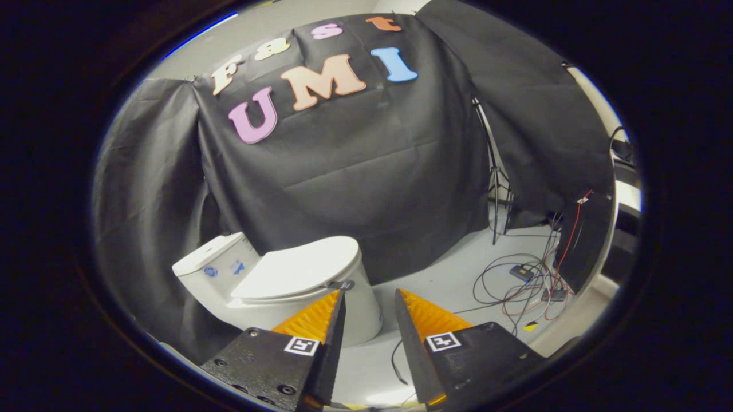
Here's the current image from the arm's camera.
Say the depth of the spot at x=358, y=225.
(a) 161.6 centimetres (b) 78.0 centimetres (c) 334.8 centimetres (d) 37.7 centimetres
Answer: (b)
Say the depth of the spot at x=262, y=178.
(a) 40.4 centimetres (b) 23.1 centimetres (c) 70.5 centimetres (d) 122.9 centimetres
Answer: (c)
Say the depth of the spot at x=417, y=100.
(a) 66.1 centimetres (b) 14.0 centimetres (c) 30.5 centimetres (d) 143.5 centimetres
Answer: (a)
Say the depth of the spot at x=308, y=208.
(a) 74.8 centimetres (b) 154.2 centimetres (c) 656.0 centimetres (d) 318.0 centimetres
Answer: (a)
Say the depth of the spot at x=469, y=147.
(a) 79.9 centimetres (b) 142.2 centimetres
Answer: (a)
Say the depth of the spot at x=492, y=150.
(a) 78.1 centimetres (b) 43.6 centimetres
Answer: (a)
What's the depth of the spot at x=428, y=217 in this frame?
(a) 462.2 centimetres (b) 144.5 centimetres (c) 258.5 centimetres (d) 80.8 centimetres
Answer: (d)
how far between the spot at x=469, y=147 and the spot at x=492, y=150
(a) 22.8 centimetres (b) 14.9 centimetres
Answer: (b)
